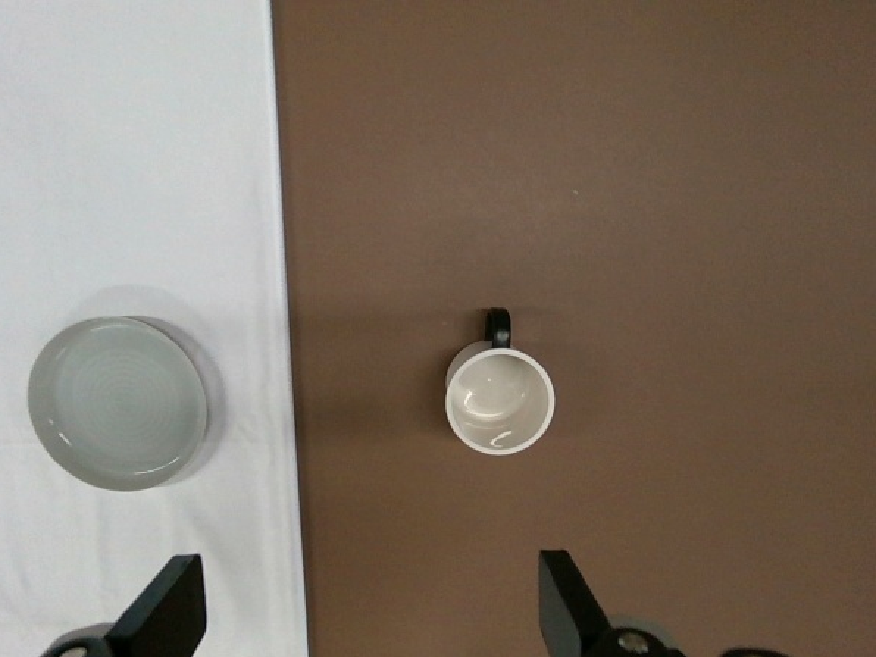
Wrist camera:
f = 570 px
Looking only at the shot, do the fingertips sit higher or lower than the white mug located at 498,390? In the shot, the fingertips appear lower than the white mug located at 498,390.
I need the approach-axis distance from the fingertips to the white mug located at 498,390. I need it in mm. 411 mm.
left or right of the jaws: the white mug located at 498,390 Pretty sure it's right.
